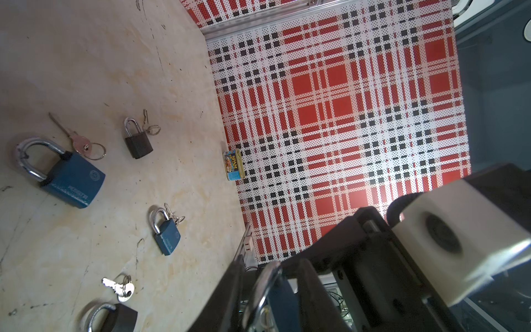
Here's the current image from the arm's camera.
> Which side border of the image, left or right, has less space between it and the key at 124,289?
Left.
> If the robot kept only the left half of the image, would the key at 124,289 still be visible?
Yes.
